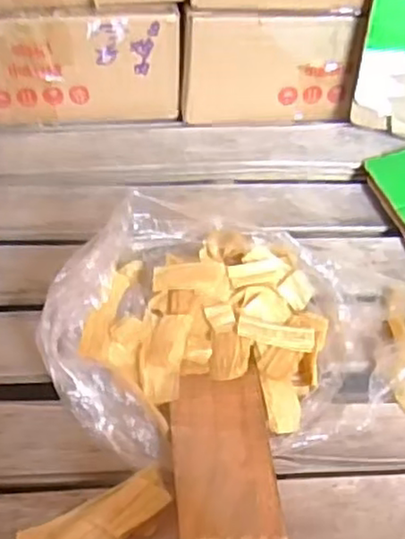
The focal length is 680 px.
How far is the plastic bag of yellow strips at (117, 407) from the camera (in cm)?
44.5
